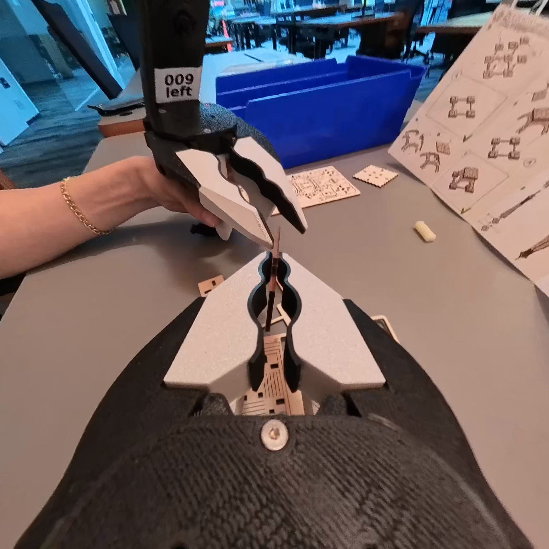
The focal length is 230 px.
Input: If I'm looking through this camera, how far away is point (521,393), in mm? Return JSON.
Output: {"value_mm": 149}
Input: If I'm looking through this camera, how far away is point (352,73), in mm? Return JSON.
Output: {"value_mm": 469}
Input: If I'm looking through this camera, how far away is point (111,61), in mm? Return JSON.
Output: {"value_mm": 4443}
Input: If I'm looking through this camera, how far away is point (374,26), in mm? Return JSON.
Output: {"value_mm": 2497}
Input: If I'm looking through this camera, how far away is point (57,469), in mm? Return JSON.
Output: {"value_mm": 143}
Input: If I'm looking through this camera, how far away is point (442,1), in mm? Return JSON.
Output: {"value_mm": 3363}
